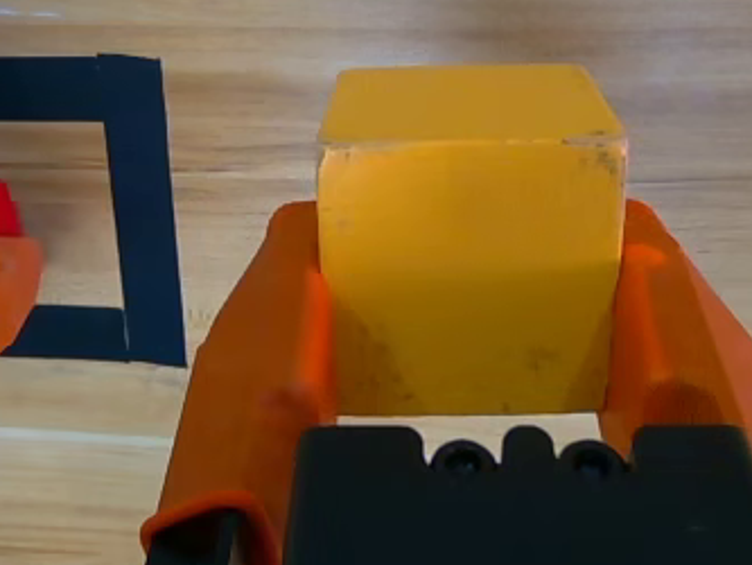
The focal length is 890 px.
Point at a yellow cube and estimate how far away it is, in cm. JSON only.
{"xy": [468, 181], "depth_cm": 11.7}
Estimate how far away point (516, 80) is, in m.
0.139
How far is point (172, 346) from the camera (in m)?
0.290
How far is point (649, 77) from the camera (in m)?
0.248
